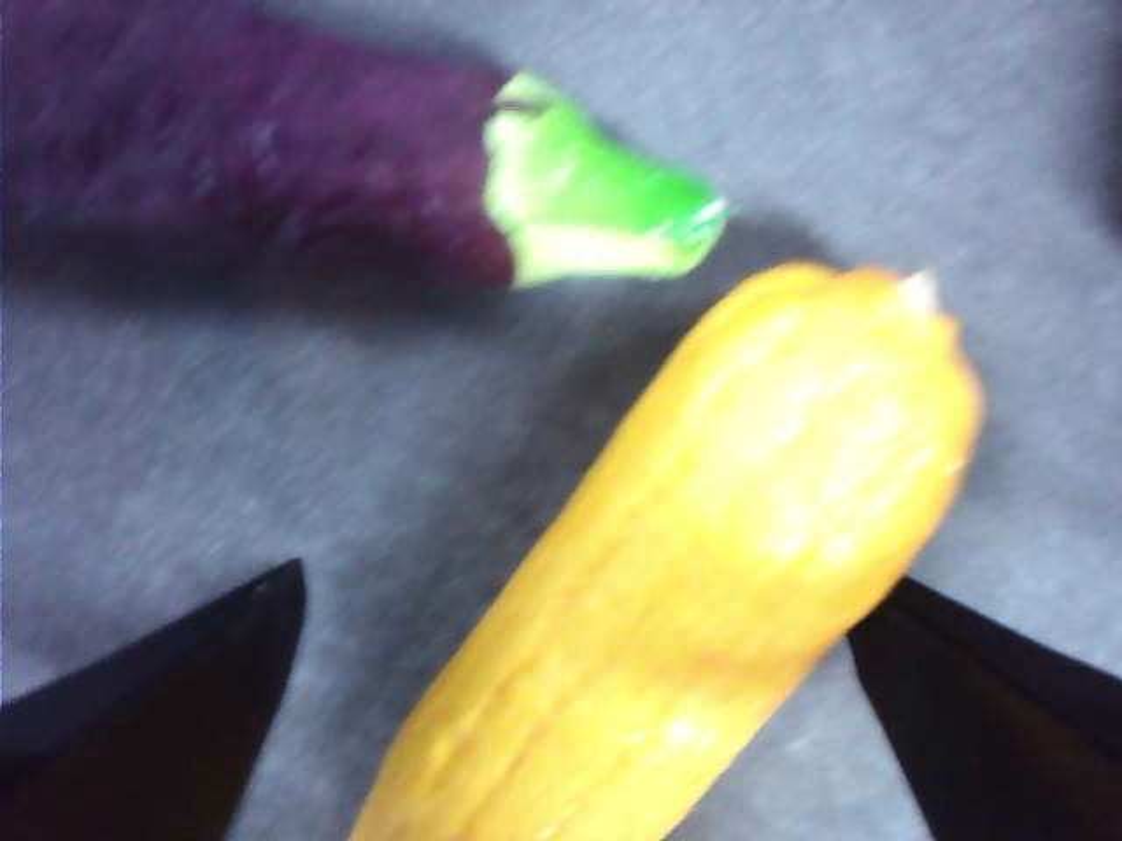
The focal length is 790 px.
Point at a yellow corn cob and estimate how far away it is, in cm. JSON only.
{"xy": [700, 596], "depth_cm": 10.0}
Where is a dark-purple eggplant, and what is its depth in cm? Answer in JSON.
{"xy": [228, 158], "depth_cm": 10.6}
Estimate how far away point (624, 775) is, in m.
0.105
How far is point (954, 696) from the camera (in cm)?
10.1
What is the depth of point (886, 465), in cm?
9.6
